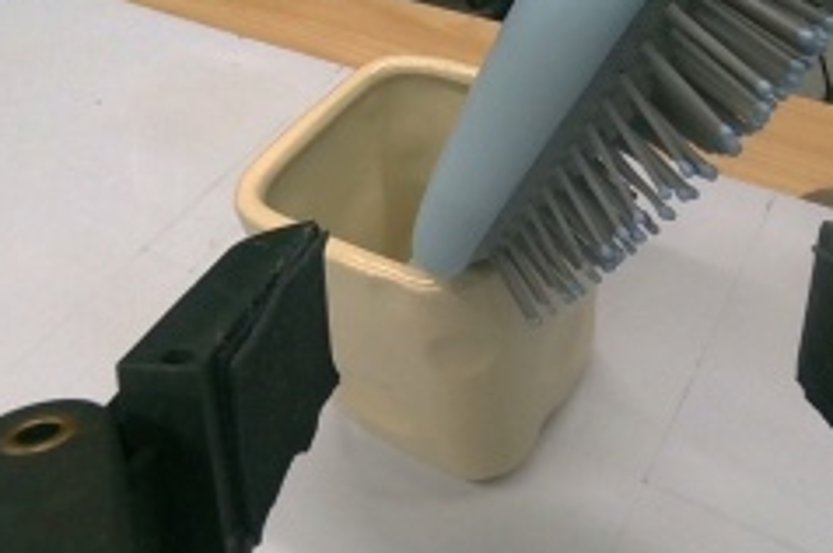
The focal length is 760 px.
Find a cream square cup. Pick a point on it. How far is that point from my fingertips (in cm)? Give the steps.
Where the fingertips would meet: at (566, 314), depth: about 11.2 cm
Cream square cup: at (460, 372), depth: about 19.7 cm
Forward = object depth - fingertip depth = 19.7 - 11.2 = 8.5 cm
Right of the fingertips: about -2.0 cm
Down from the fingertips: about 2.1 cm
Straight-line distance = sqrt(forward^2 + right^2 + down^2) = sqrt(8.5^2 + (-2.0)^2 + 2.1^2) = 9.0 cm
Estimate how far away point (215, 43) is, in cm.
44.9
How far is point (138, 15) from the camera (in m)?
0.477
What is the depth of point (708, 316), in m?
0.292
